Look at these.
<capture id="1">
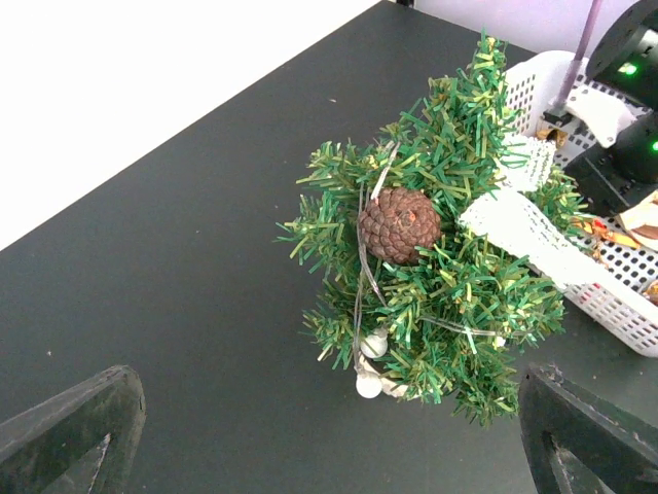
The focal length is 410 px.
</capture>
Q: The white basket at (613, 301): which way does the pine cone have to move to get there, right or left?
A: Right
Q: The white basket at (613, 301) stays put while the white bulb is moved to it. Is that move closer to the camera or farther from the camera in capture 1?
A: Farther
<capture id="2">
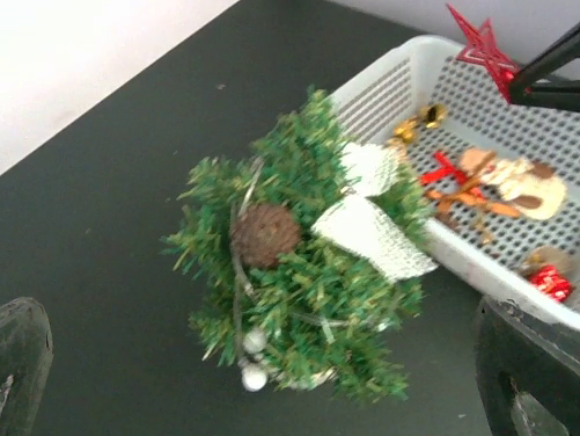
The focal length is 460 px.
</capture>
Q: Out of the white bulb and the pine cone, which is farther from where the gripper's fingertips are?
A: The white bulb
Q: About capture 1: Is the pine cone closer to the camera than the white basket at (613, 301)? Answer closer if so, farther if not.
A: Closer
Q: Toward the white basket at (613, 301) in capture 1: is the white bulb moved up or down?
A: Up
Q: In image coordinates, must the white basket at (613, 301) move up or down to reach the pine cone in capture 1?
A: Up
